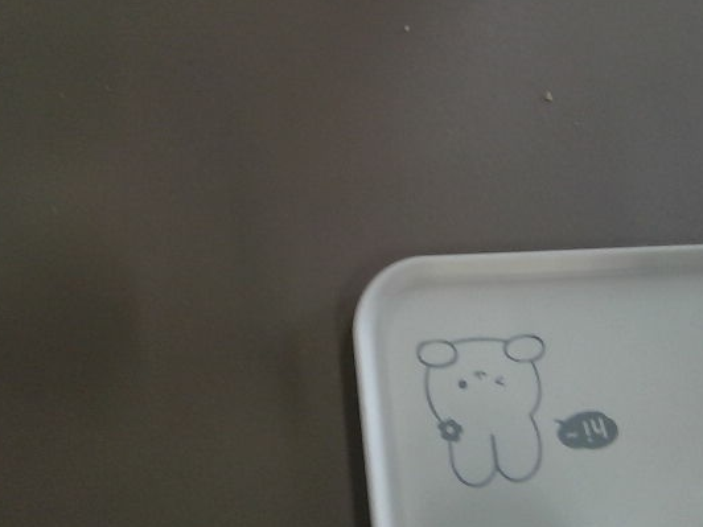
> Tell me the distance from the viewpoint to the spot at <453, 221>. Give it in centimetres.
29.8 cm from the camera.
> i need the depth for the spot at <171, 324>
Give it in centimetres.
It's about 27.6 cm away.
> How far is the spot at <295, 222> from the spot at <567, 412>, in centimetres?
I'd say 15.3 cm.
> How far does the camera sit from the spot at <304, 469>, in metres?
Close to 0.266 m.
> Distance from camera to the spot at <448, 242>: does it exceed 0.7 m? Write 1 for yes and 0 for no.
0
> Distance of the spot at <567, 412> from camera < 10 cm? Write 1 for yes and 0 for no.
0
